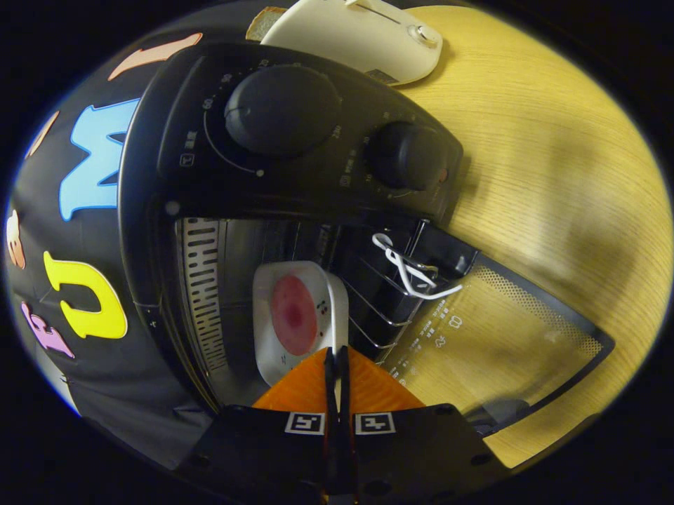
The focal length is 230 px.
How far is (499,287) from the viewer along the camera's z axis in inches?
4.97

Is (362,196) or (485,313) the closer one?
(362,196)

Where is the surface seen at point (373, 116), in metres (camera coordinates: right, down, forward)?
(0.015, -0.065, 0.079)

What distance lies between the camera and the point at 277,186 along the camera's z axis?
0.249 ft

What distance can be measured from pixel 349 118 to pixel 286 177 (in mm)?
36

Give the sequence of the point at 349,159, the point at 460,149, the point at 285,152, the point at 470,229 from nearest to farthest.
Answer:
the point at 285,152 → the point at 349,159 → the point at 460,149 → the point at 470,229

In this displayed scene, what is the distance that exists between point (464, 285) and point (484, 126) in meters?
0.15

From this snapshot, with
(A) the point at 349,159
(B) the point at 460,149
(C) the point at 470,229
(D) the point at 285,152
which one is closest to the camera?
(D) the point at 285,152

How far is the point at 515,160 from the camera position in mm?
111

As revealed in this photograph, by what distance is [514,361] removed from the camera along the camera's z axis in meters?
0.10

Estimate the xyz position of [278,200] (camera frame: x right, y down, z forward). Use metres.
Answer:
(-0.021, -0.022, 0.080)

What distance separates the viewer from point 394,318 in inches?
5.89

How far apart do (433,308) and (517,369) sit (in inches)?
3.65

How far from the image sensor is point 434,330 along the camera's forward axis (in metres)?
0.17

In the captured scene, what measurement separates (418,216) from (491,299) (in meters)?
0.09

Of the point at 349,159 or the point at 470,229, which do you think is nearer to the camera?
the point at 349,159

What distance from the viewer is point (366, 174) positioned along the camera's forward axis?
9.3 cm

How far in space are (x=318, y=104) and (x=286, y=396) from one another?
12.9 centimetres

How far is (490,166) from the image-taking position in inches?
5.11

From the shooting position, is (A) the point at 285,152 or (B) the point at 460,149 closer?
(A) the point at 285,152

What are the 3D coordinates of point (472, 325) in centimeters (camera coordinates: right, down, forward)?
(9.9, 6.1, 13.9)

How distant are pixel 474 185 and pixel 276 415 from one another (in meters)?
0.20

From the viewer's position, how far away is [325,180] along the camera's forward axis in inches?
3.32
